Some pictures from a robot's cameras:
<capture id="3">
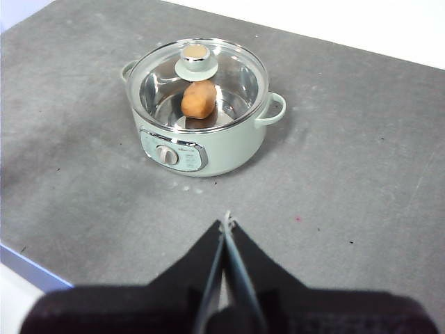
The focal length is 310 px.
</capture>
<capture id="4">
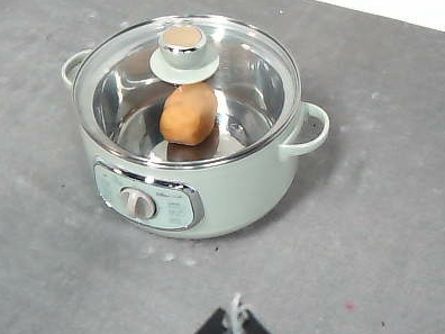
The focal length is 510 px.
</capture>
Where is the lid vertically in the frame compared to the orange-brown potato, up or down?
up
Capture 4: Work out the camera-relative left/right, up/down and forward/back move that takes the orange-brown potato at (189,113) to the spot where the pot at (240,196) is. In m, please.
right: 0.056, down: 0.095, back: 0.047
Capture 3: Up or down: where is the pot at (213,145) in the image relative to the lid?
down
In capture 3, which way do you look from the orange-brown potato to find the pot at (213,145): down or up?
down
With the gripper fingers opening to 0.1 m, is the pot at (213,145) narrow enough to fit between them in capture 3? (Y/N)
N
